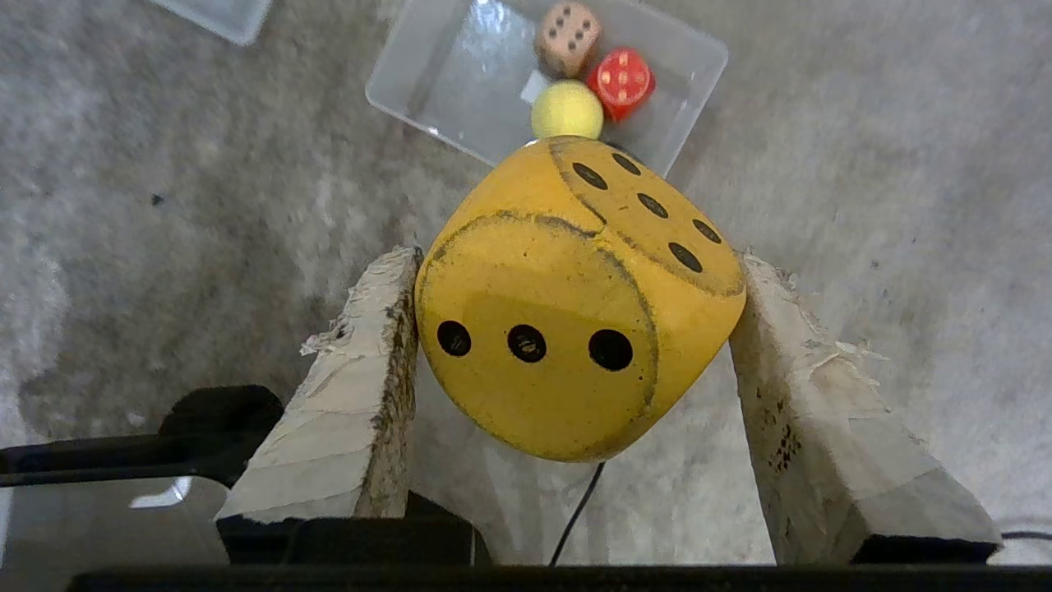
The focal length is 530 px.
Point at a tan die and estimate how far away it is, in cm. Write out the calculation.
Position in the image: (566, 37)
Edge pixels: (539, 29), (593, 48)
Apparent size = √((593 − 539)² + (48 − 29)²) = 57 px
Actual size ≈ 5.1 cm
Depth = focal length × actual size ÷ apparent size = 530 × 5.1 ÷ 57 = 47.4 cm
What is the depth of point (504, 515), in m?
0.555
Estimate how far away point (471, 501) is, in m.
0.557
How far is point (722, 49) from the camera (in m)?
0.432
